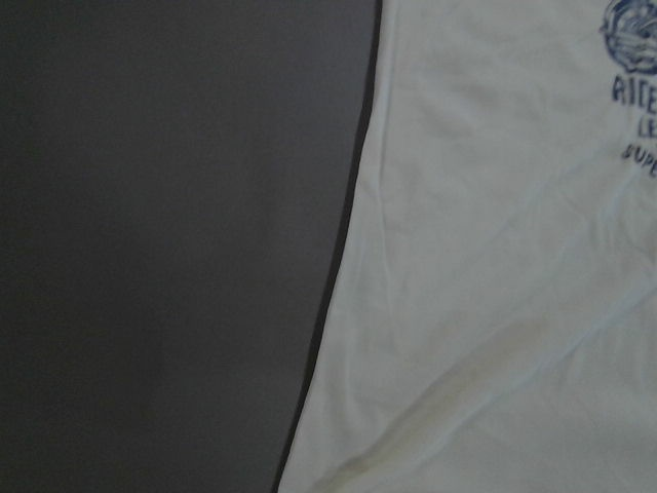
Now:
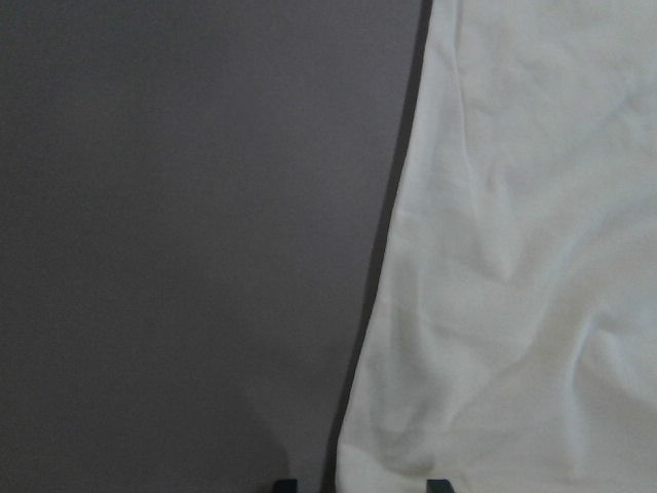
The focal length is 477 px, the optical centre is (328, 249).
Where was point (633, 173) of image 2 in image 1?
[511, 278]
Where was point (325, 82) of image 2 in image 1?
[279, 210]
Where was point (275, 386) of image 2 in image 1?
[235, 446]
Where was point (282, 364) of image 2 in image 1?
[241, 429]
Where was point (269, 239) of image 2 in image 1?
[233, 333]
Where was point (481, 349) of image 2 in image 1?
[392, 415]
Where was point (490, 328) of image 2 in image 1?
[399, 398]
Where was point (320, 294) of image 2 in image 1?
[271, 374]
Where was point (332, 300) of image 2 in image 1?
[280, 379]
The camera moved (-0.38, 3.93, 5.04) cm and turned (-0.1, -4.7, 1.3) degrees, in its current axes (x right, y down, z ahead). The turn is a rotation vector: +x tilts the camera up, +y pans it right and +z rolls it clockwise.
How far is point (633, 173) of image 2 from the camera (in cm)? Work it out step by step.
Match in image 1: (511, 278)
Lens distortion: small
Corrected for the turn = (511, 278) rotated by (0.1, 4.7, -1.3) degrees = (558, 273)
Parallax in y = 273 − 173 = 100 px
Pixels from centre = 273 − 249 = 24 px
Depth = (focal length × move down − pixels from centre × move ahead) ÷ parallax = (477 × 3.93 − 24 × 5.04) ÷ 100 = (1874.61 − 120.96) ÷ 100 = 1753.65 ÷ 100 = 17.5 cm
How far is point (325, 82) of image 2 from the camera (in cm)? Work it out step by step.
Match in image 1: (279, 210)
Lens distortion: small
Corrected for the turn = (279, 210) rotated by (0.1, 4.7, -1.3) degrees = (317, 210)
Parallax in y = 210 − 82 = 128 px
Pixels from centre = 210 − 249 = -39 px
Depth = (focal length × move down − pixels from centre × move ahead) ÷ parallax = (477 × 3.93 − (-39) × 5.04) ÷ 128 = (1874.61 − (-196.56)) ÷ 128 = 2071.17 ÷ 128 = 16.2 cm
